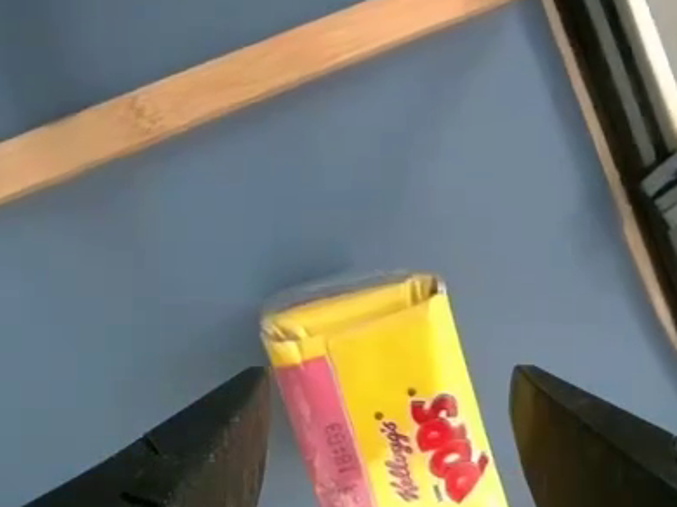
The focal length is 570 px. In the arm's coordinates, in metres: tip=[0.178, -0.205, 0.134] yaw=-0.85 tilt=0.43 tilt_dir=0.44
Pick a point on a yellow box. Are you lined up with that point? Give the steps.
Yellow box: pixel (393, 447)
Where the gripper would land: (382, 383)
Error right in the image ≈ 0.003 m
Error up in the image ≈ -0.015 m
Image right, in the arm's axes = (cos(yaw), sin(yaw)) = (cos(-0.85), sin(-0.85)) = (0.660, -0.751)
Image up, in the arm's axes = (-sin(yaw), cos(yaw)) = (0.751, 0.660)
Move = error right * image right + error up * image up = 0.003 * (0.660, -0.751) + (-0.015) * (0.751, 0.660) = (-0.009, -0.012) m
Goal = tip + move = (0.178, -0.205) + (-0.009, -0.012) = (0.169, -0.217) m
Length of the move = sqrt((-0.009)^2 + (-0.012)^2) = 0.015 m
Lined up (within 0.02 m)? 0.015 < 0.02, so yes
